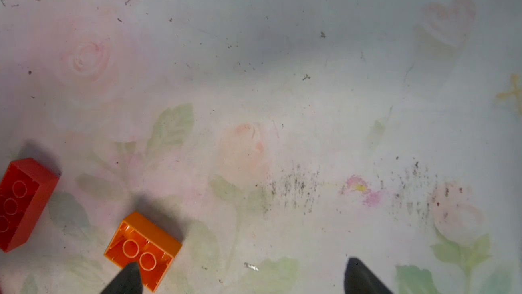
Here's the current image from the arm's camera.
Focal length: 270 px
<question>Along the approach vector, what's the offset from the TCP to the small yellow cross near <516, 92>?</question>
<answer>Roughly 0.119 metres.</answer>
<question>Is the small yellow cross near <516, 92> leftward or rightward of the gripper?</question>
<answer>Pretty sure it's right.</answer>
